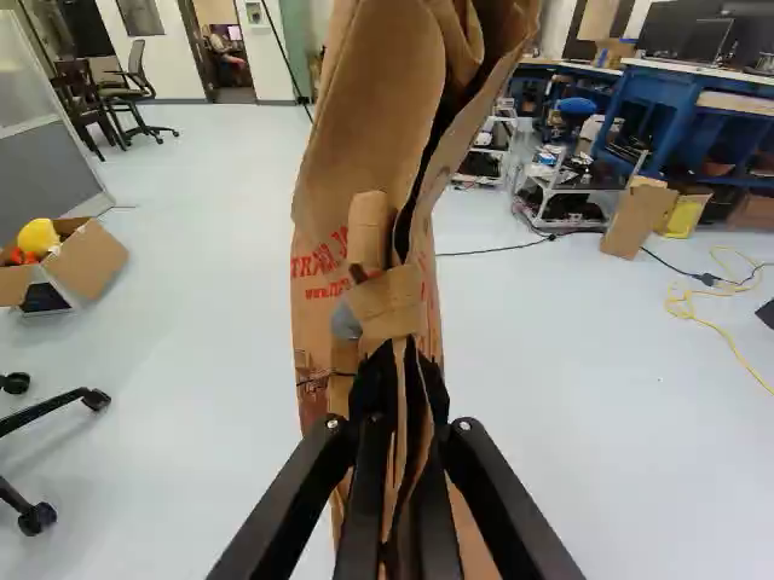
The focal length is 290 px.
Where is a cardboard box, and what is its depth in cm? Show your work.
Pixel: (646, 204)
Edge pixels: (616, 208), (654, 227)
Size in the image = √((654 − 616)² + (227 − 208)²) = 42 px
Actual size ≈ 25.1 cm
Depth = focal length × actual size / size in the image = 290 × 25.1 / 42 = 173.3 cm
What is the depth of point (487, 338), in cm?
134.7
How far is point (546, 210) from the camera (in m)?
2.121
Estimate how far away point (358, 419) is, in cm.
12.9
